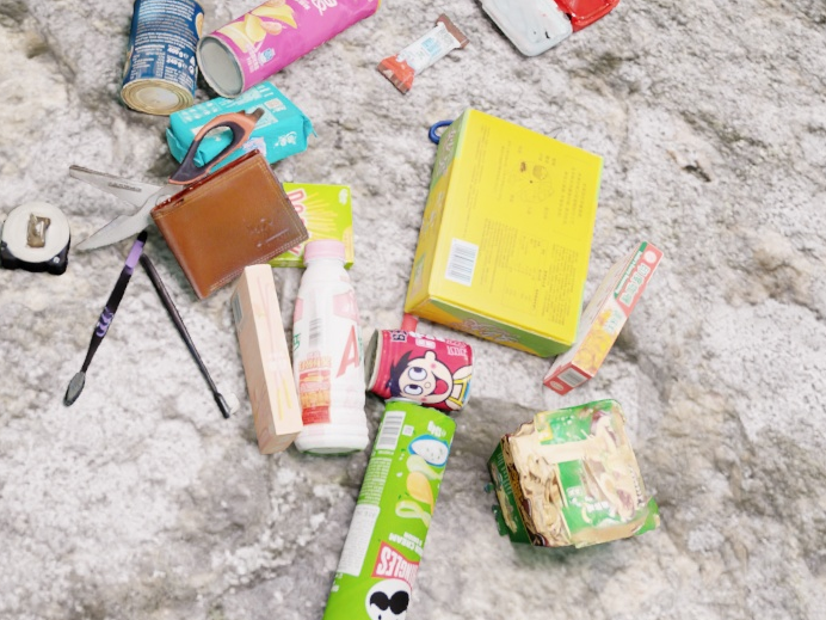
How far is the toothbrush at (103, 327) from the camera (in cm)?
103.8
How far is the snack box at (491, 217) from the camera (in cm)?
108.6
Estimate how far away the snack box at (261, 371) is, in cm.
100.6
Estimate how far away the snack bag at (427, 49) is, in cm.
119.4
